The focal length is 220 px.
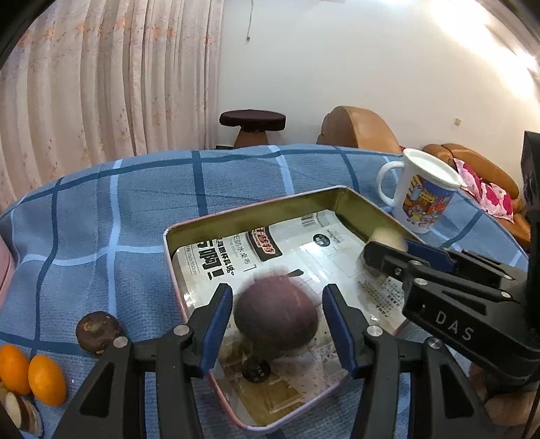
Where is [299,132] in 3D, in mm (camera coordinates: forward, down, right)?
(2303, -995, 328)

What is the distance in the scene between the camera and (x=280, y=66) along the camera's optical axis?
1.880 metres

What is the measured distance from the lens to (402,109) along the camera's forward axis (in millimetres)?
1833

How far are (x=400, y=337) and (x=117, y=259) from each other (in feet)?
0.857

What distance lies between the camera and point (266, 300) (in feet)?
0.374

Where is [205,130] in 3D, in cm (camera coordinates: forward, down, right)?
(208.1, -94.8, -68.7)

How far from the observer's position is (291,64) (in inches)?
72.71

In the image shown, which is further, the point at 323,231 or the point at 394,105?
the point at 394,105

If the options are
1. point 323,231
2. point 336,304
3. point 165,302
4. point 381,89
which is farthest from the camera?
point 381,89

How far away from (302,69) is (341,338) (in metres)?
2.442

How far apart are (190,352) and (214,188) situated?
0.197m

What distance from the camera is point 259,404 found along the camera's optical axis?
95 mm

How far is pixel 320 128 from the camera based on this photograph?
7.322 feet

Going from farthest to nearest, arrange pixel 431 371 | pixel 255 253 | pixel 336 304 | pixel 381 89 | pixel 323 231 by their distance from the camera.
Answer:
pixel 381 89 → pixel 323 231 → pixel 255 253 → pixel 336 304 → pixel 431 371

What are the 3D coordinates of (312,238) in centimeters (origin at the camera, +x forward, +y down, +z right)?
(22.6, 2.0, 4.5)

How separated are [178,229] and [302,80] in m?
2.357

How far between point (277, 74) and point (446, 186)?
231.8 centimetres

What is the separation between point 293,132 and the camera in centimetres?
232.2

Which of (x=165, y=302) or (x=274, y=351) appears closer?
(x=274, y=351)

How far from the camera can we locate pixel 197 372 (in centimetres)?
5.9

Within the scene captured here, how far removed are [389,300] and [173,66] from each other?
6.263 feet

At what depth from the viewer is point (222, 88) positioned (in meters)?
2.106
